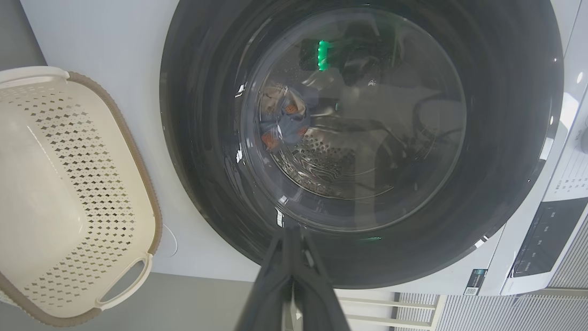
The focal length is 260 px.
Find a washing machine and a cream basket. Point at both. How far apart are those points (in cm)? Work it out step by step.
Washing machine: pixel (379, 121), depth ≈ 35.3 cm
Cream basket: pixel (60, 218), depth ≈ 41.8 cm
Gap in the image plane ≈ 52.1 cm
Depth gap = 41.8 − 35.3 = 6.5 cm
Distance = √(gap in the image plane² + depth gap²) = √(52.1² + 6.5²) = 52.5 cm
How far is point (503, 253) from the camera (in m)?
0.380
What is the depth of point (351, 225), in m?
0.399
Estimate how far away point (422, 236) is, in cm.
36.7
